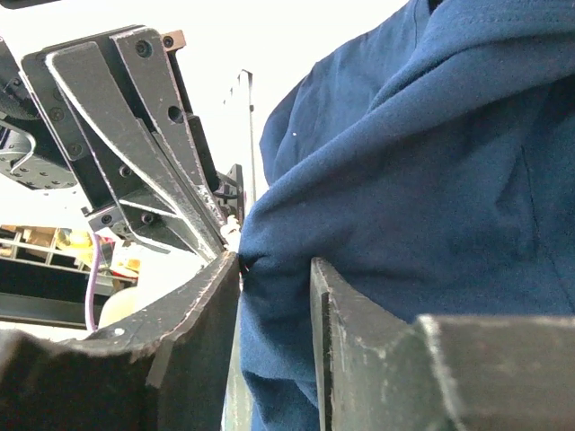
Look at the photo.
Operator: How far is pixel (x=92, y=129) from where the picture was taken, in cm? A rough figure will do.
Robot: around 18 centimeters
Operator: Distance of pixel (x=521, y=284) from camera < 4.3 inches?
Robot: no
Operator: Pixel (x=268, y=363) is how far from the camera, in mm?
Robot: around 149 millimeters
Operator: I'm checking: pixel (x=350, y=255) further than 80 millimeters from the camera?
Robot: yes
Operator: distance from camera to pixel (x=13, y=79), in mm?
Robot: around 223 millimeters
